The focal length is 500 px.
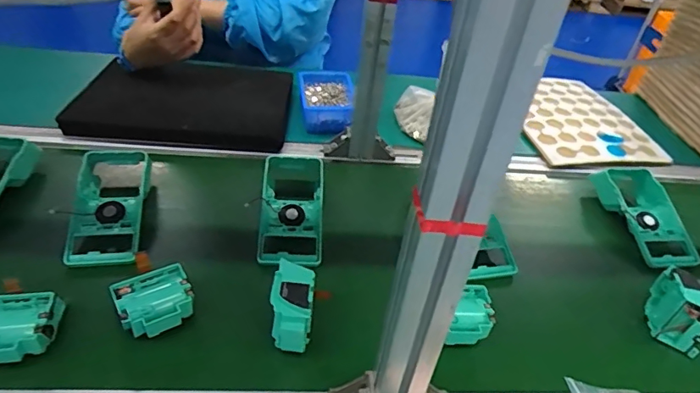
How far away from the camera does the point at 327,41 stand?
1304 millimetres

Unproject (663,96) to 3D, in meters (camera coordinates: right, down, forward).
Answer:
(0.661, -0.211, 1.042)

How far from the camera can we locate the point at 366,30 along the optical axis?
2.327 feet

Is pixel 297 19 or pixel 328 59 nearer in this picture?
pixel 297 19

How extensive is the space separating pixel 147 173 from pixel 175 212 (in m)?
0.086

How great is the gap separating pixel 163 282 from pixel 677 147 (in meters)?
1.021

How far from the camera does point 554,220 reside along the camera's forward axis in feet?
2.475

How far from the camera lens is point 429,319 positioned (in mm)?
372

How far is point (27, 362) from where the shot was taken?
0.502 meters

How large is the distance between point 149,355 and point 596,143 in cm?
79.6

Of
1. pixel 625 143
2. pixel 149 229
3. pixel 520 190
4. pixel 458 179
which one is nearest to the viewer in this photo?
pixel 458 179

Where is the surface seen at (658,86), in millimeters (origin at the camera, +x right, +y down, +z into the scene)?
(659, -235, 1060)

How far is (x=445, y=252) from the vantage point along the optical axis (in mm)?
327

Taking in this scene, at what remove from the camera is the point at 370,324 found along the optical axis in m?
0.542

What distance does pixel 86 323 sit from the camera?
54.6 centimetres

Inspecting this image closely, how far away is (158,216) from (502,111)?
0.569 metres

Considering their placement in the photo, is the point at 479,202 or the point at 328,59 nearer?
the point at 479,202

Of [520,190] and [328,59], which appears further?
[328,59]

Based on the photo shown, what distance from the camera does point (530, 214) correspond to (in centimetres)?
76.3

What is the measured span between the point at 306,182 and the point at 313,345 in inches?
11.61

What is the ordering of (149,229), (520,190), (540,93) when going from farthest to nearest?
(540,93)
(520,190)
(149,229)

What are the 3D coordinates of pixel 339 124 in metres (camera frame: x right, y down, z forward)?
(-0.019, -0.129, 0.882)

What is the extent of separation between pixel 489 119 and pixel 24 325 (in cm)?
49.4
